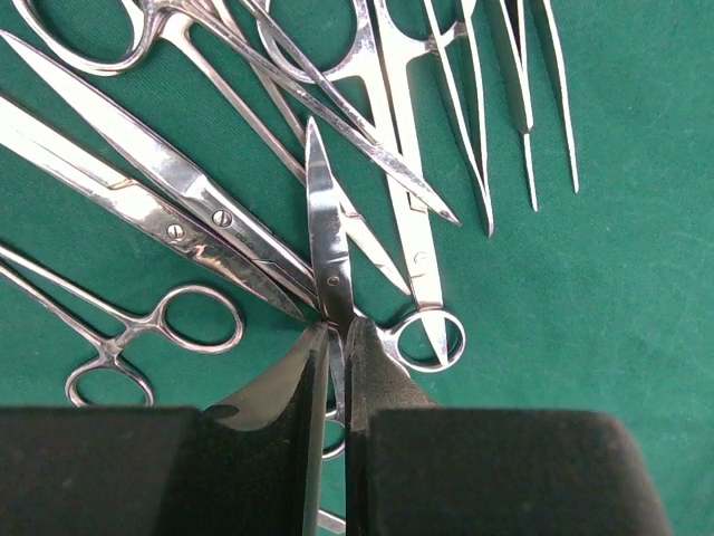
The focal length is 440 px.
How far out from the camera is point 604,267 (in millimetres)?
165

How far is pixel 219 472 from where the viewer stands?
0.128 feet

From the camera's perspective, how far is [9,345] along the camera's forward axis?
5.17 inches

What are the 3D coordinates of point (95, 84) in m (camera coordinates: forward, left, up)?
(0.103, 0.063, 0.045)

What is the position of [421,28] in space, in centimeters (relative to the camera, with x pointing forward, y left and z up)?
(11.1, -1.5, 6.3)

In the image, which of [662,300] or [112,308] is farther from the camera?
[662,300]

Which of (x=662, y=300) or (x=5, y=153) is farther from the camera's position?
(x=662, y=300)

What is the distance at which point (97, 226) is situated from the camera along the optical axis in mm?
119

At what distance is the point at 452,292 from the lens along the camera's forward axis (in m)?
0.156

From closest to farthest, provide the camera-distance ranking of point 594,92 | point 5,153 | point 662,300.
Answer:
point 5,153
point 594,92
point 662,300

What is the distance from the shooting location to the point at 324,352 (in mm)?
109

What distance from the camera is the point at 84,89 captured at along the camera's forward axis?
0.334 ft

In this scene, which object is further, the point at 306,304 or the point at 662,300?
the point at 662,300

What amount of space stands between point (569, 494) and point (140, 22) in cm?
11.8

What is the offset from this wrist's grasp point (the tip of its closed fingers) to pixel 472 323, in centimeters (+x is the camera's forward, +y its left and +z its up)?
(1.6, -4.9, 0.0)

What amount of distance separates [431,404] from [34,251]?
0.375 ft

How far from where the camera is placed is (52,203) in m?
0.114

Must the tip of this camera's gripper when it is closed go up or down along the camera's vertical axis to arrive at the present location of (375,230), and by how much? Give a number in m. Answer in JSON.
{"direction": "up", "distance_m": 0.032}

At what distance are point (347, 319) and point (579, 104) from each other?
0.320ft

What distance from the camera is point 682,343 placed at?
0.198 meters

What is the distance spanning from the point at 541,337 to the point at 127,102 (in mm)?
164

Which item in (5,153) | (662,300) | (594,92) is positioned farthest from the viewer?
(662,300)

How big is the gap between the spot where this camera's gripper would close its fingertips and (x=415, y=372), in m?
0.042

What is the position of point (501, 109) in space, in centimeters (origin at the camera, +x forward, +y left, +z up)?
(12.6, -4.1, 4.7)

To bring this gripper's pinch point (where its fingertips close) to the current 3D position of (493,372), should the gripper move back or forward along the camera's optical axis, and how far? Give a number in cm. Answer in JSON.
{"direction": "forward", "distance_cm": 3.3}

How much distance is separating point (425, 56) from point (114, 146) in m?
0.084

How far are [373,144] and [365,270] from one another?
0.136ft
